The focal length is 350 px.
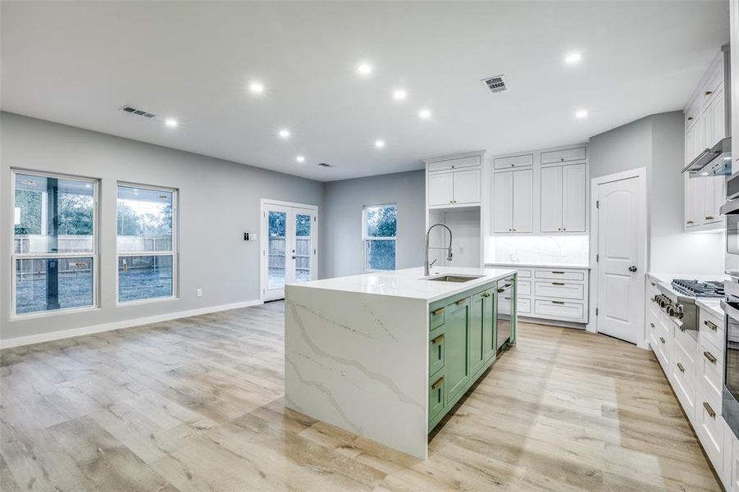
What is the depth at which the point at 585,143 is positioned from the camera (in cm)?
517

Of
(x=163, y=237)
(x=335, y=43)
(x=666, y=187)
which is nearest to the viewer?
(x=335, y=43)

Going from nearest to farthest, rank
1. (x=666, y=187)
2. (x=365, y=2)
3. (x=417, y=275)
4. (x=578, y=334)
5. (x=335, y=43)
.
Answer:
(x=365, y=2) → (x=335, y=43) → (x=417, y=275) → (x=666, y=187) → (x=578, y=334)

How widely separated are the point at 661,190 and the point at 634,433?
119 inches

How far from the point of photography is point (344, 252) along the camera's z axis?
8320 millimetres

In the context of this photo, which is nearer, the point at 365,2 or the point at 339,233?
the point at 365,2

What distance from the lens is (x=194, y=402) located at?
2.71 metres

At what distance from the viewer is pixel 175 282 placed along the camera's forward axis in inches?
227

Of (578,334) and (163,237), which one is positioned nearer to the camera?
(578,334)

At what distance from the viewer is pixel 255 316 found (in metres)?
5.87

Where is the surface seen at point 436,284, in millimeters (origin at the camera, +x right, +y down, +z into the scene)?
(499, 289, 2564)

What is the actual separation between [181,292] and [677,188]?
703 centimetres

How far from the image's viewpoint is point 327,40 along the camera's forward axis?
261 centimetres

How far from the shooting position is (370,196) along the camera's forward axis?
7.88 metres

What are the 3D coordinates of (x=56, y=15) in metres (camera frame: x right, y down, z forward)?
(-2.14, -1.57, 2.36)

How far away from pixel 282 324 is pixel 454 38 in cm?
430

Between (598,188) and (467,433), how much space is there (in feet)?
13.4

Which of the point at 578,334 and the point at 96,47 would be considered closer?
the point at 96,47

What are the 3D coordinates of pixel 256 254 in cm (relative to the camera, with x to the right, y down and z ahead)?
(-229, 17, 700)

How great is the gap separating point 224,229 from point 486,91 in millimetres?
5025

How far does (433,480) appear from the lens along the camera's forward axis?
5.95ft

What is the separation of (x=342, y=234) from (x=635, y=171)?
5.72 meters

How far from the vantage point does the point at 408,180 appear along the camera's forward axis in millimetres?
7348
